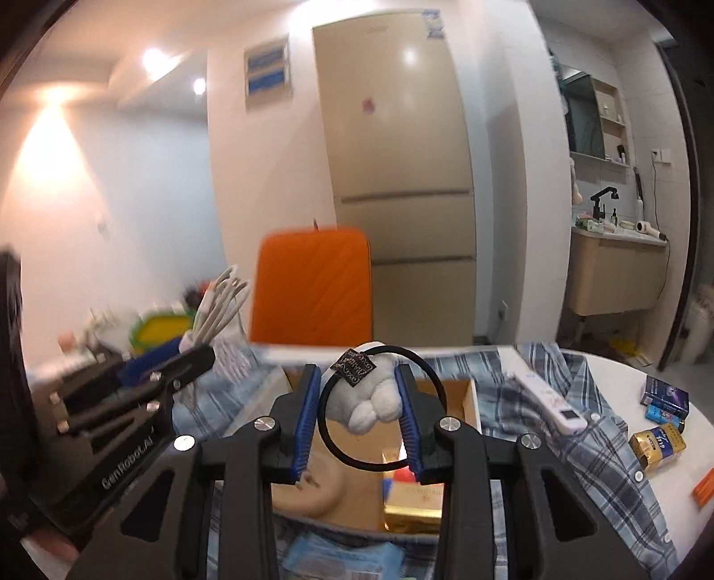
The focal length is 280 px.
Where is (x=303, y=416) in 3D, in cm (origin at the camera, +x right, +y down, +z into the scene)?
(-1.7, 3.8, 8.2)

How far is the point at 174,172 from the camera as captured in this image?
7.581ft

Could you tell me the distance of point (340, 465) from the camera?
0.773 feet

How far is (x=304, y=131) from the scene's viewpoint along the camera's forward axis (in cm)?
131.1

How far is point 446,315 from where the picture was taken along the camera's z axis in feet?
3.493

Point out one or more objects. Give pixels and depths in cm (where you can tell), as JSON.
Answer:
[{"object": "vanity cabinet", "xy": [616, 276]}, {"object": "black faucet", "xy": [597, 211]}, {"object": "tall beige refrigerator", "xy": [397, 178], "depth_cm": 89.5}]

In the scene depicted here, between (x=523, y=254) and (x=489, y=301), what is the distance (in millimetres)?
581

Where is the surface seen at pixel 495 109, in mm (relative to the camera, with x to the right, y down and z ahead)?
(673, -928, 963)

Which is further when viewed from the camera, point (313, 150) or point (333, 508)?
point (313, 150)

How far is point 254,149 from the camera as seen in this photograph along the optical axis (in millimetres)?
1386

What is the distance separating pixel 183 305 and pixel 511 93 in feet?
11.086

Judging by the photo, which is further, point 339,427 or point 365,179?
point 365,179

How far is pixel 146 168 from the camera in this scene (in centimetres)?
194.6

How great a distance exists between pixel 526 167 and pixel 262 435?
1.191 m

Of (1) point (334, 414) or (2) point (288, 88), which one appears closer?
(1) point (334, 414)

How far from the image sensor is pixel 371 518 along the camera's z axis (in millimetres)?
184

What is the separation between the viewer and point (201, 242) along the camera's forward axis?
9.388 ft

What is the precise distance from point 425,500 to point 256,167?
1.718 metres
